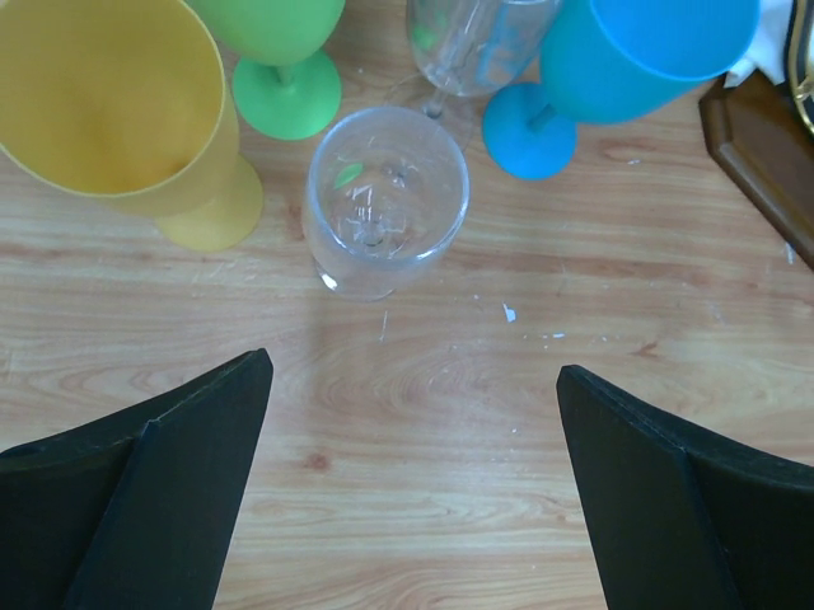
Give me the fingertip distance to the blue goblet at x=617, y=57. The gap from the gripper tips to the blue goblet at x=617, y=57 is around 0.170 m.
Give me the fingertip distance to the white cloth at x=765, y=54. The gap from the gripper tips to the white cloth at x=765, y=54 is around 0.409 m.
Give me the fingertip distance to the yellow goblet at x=117, y=108. The gap from the gripper tips to the yellow goblet at x=117, y=108 is around 0.207 m.
Give me the fingertip distance to the green goblet at x=286, y=85. The gap from the gripper tips to the green goblet at x=286, y=85 is around 0.274 m.
